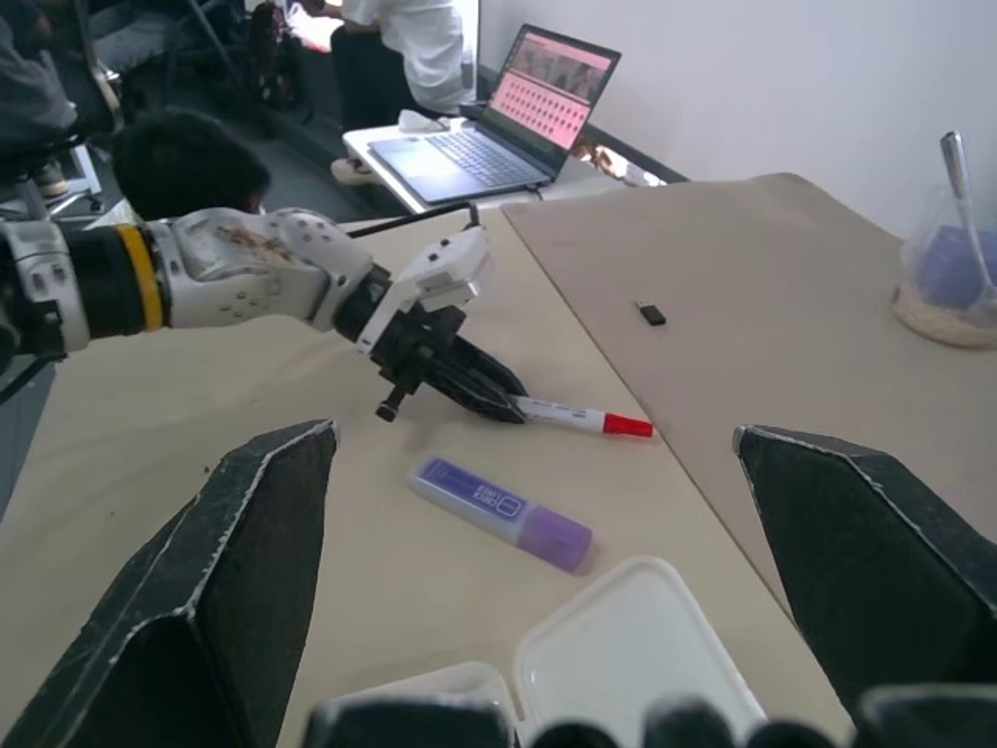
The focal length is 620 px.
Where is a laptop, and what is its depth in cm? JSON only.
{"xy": [555, 77], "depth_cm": 112.1}
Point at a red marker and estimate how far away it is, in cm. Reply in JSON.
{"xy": [597, 421], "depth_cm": 39.8}
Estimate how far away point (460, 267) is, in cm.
34.4
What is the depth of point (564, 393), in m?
0.430
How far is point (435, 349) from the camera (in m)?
0.376
